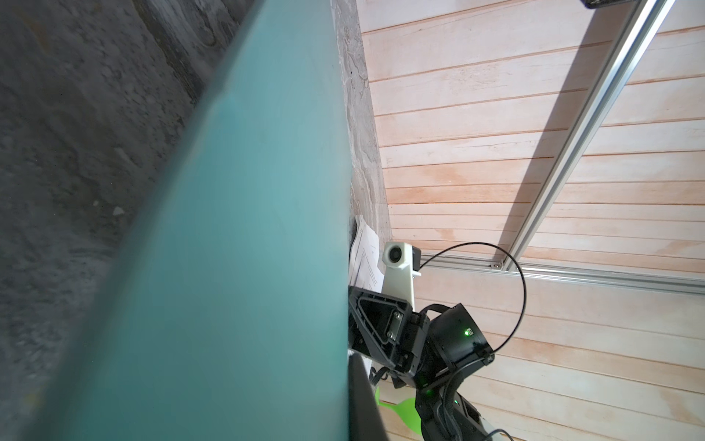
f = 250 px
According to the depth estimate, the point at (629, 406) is 62.1 cm from the camera.
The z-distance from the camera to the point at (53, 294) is 8.4 cm.
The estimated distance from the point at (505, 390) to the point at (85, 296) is 91.3 cm.
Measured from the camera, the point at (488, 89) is 45.1 cm away.
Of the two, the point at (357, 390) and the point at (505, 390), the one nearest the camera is the point at (357, 390).
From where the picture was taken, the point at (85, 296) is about 9.2 cm away.
